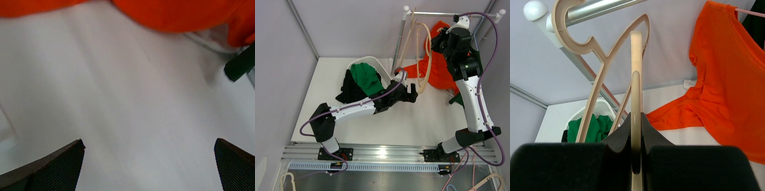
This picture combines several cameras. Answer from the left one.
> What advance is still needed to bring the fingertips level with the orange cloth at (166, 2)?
~35.2 centimeters
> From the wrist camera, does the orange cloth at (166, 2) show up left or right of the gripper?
Right
